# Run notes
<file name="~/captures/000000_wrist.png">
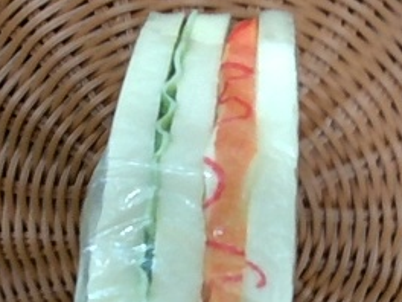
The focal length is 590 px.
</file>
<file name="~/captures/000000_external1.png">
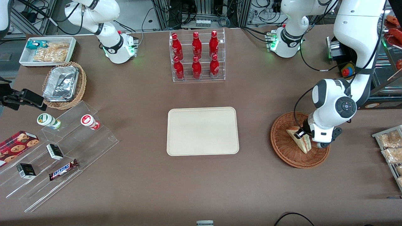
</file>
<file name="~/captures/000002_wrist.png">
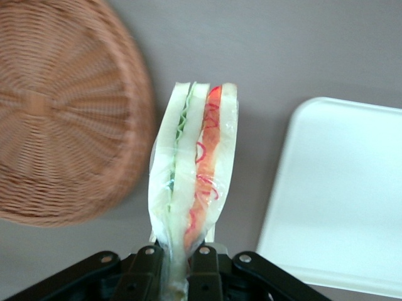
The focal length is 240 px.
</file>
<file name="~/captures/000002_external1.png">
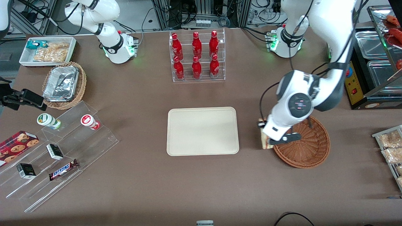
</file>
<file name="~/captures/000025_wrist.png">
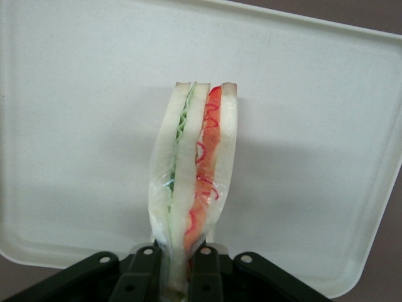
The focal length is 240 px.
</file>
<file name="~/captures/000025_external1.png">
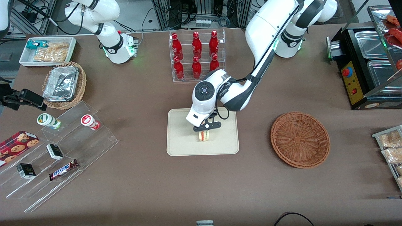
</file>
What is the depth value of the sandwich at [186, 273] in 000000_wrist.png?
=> 13.6cm
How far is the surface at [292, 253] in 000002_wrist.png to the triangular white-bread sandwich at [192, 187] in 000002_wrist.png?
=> 29.1cm
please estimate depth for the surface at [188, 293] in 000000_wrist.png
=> 13.4cm
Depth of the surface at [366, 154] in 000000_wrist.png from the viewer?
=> 20.8cm
